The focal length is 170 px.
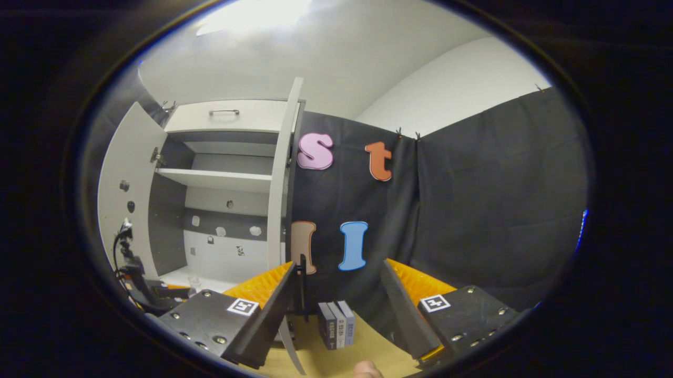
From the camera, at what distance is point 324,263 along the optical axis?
776 millimetres

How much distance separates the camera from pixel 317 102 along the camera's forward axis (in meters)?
1.574

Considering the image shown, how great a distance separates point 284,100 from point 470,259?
105.5 cm

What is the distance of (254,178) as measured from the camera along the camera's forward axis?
1.391ft

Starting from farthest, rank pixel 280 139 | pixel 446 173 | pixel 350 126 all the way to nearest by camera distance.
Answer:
pixel 350 126 > pixel 446 173 > pixel 280 139

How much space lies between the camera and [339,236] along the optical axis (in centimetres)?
80.2

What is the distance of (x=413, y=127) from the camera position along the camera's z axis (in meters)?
1.034

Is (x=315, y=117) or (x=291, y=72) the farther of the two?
(x=291, y=72)

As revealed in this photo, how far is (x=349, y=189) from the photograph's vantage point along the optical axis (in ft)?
2.725

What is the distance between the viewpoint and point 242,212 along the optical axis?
642mm

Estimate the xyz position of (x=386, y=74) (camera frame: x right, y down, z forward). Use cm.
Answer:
(45.1, -122.1, 111.0)

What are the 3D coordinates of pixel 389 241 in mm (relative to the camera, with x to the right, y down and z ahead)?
(287, 300, 841)

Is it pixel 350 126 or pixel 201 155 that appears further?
pixel 350 126

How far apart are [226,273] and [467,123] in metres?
1.465

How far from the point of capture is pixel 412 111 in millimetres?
1052

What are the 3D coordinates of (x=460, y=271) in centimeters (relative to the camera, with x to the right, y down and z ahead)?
(58.9, 42.2, 55.4)

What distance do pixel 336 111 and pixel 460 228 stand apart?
5.869ft

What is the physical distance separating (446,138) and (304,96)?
1.434 meters

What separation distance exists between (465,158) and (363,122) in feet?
4.208

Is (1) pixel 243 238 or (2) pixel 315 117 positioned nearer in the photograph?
(1) pixel 243 238

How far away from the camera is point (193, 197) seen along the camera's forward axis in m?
0.551

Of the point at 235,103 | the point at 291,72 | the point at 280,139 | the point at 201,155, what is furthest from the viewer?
the point at 291,72

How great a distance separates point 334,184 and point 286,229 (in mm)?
469
